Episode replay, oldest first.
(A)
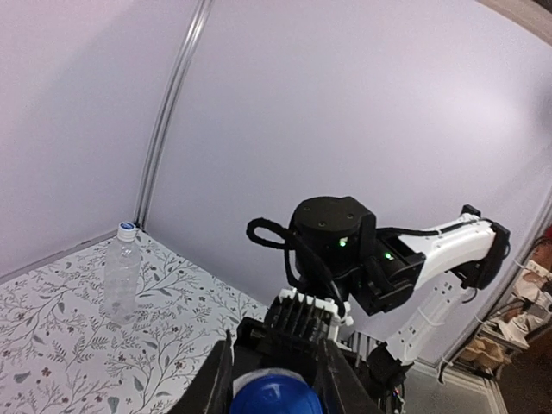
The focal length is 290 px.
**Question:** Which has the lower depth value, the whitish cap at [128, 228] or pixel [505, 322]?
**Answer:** The whitish cap at [128, 228].

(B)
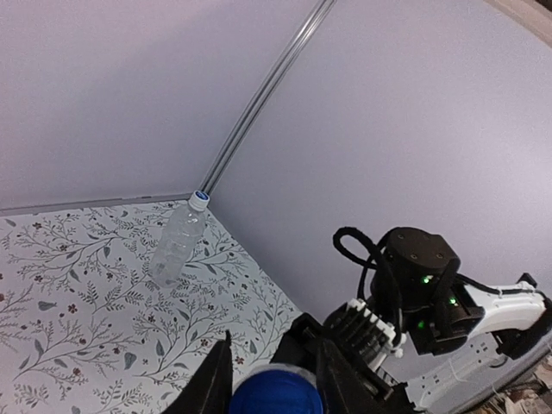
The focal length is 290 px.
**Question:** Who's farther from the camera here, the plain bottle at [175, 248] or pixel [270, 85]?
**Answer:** Pixel [270, 85].

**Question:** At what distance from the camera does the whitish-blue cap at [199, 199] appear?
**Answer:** 469 millimetres.

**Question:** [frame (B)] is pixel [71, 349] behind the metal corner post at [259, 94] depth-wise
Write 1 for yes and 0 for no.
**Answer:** 0

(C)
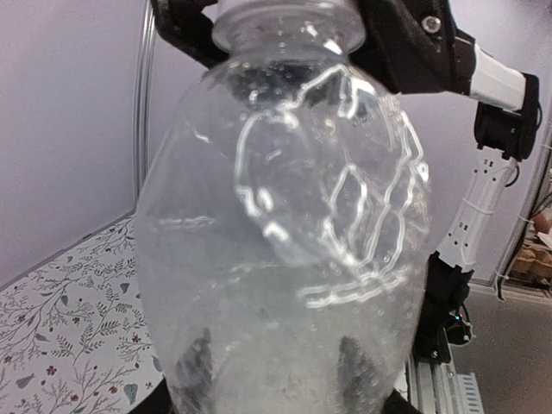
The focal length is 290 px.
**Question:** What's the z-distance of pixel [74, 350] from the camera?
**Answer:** 324 millimetres.

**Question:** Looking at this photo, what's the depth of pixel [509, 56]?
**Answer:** 447 millimetres.

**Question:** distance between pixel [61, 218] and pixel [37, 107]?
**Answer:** 255 millimetres.

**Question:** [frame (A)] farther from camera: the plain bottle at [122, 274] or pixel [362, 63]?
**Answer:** Pixel [362, 63].

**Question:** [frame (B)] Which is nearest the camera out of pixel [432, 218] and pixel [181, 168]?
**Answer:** Pixel [432, 218].

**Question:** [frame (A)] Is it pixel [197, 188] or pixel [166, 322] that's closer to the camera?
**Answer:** Pixel [166, 322].

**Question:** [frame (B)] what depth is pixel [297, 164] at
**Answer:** 780 millimetres.

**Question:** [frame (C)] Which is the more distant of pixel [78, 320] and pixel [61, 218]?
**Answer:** Pixel [61, 218].

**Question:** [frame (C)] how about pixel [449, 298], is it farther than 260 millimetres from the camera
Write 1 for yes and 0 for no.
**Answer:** 1

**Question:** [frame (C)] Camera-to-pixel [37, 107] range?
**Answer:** 424 millimetres.

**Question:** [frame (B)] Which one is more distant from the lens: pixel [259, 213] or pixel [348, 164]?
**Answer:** Pixel [259, 213].

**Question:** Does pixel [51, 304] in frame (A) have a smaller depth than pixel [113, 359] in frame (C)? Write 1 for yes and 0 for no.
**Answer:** 0

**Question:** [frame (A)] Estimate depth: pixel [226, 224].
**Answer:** 798 millimetres.

